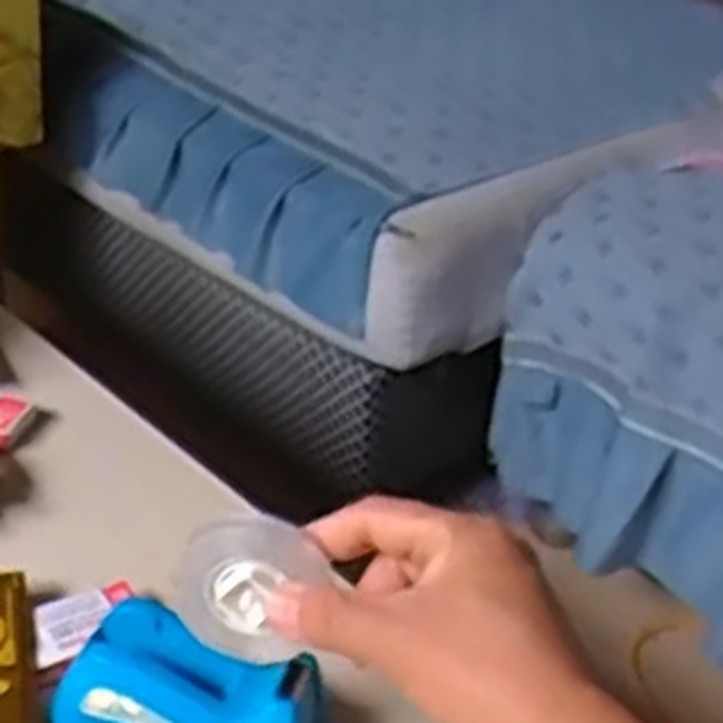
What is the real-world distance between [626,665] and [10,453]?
2.940ft

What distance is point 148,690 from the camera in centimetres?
55.9

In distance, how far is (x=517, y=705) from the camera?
435 millimetres

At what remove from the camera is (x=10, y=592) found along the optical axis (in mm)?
633

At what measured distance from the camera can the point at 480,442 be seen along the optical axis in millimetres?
1460

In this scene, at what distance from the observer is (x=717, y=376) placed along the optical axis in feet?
3.85

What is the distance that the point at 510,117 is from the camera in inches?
55.63

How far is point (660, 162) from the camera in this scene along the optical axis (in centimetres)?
135.5

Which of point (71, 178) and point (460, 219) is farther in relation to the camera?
point (71, 178)

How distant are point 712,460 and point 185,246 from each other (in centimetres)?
58.2

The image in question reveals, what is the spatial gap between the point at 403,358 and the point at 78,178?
0.48 meters

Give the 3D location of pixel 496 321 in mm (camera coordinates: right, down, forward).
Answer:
(135, -40, 1326)

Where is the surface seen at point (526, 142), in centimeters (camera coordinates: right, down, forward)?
(17.3, -23.1, 140.2)

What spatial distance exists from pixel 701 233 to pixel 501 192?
0.671 ft

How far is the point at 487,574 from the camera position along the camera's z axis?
459 millimetres

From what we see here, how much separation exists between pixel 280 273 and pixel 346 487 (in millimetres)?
251

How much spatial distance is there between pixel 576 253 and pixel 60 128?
610 millimetres

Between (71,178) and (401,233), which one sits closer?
(401,233)

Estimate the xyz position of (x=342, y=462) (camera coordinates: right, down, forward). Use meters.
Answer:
(-0.020, 0.107, 1.398)

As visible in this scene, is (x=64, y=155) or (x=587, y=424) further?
(x=64, y=155)

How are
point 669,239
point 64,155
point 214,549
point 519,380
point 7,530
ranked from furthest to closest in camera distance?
point 64,155 → point 519,380 → point 669,239 → point 7,530 → point 214,549

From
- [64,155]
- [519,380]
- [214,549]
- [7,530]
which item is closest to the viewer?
[214,549]

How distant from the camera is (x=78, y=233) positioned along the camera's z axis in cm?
158.2
